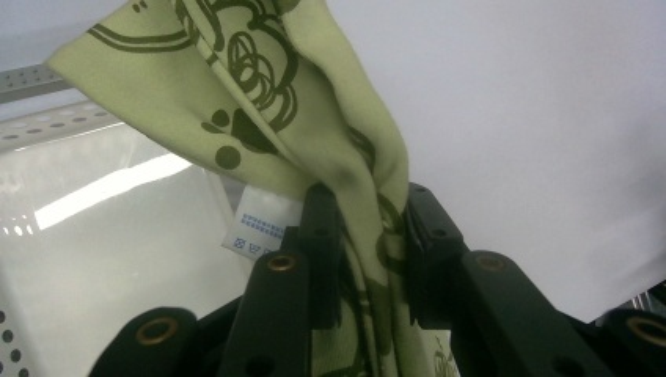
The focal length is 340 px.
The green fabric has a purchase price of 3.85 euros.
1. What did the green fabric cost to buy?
3.85 euros
2. I'm wondering how far point (165, 313) is from the small white care label at (261, 228). Give it in millimetres.
60
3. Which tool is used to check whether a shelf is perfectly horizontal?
A spirit level
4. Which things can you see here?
Patterned green fabric, a white label, a gripper, a pale perforated container and a pale surface
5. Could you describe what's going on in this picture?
A dark two-fingered gripper is holding a bunched piece of green fabric with darker green drawings on it. A white label with blue printing sticks out beside the cloth. Behind it are a pale container with holes along its edges and a plain pale surface.
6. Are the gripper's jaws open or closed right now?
The jaws are closed around the fabric.
7. Let me know whether the small white care label at (261, 228) is farther from the camera than 73 millimeters. Write 1 for yes and 0 for no.
1
